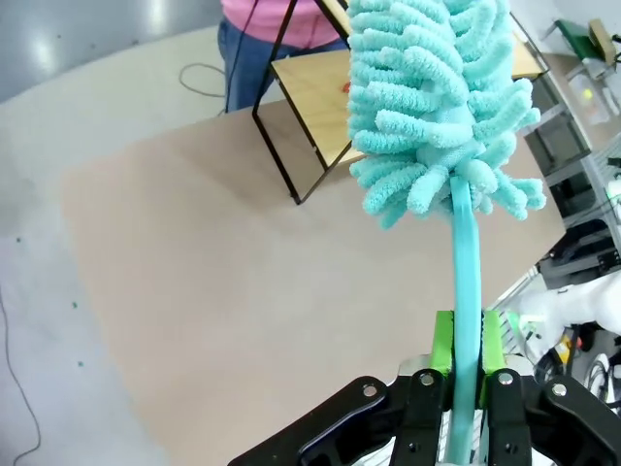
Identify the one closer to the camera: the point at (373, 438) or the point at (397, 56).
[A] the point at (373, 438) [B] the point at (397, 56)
A

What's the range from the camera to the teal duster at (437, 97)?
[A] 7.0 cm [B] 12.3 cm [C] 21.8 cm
B

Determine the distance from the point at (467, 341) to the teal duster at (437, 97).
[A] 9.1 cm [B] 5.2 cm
A

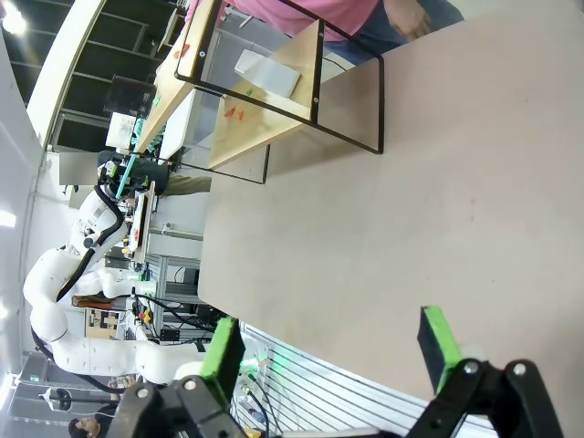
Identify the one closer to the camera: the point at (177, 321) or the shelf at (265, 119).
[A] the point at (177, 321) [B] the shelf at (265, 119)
B

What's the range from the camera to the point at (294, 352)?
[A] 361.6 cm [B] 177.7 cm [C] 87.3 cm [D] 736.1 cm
C

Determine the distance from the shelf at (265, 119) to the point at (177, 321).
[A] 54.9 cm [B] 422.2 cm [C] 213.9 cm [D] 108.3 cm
C

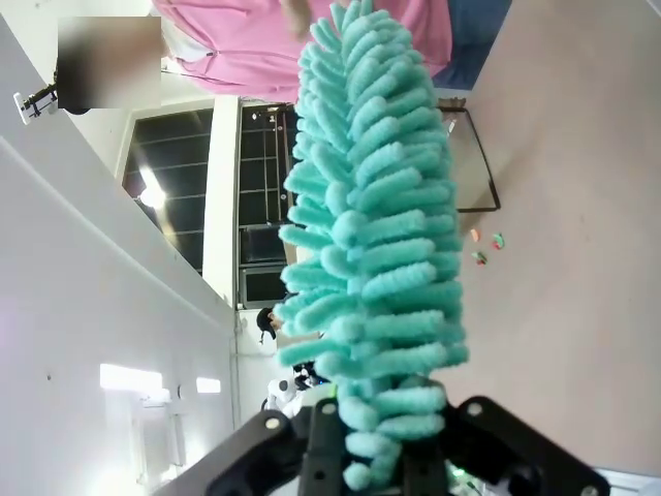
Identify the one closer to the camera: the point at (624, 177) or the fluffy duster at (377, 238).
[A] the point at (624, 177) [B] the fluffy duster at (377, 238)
B

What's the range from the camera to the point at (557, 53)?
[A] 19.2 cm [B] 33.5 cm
B

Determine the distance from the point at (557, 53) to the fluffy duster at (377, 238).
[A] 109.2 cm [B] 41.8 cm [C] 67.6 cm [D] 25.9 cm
B

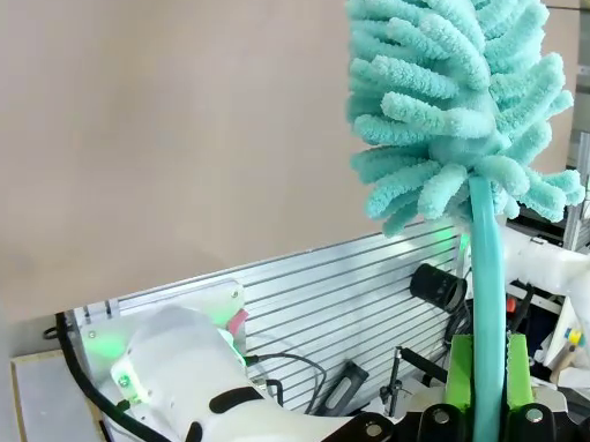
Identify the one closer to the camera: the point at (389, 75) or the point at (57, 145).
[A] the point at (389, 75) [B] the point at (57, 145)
A

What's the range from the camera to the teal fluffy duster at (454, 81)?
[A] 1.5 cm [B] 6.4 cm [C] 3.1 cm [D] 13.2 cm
D

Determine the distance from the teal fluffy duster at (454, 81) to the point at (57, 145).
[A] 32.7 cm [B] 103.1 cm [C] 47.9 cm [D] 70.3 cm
A

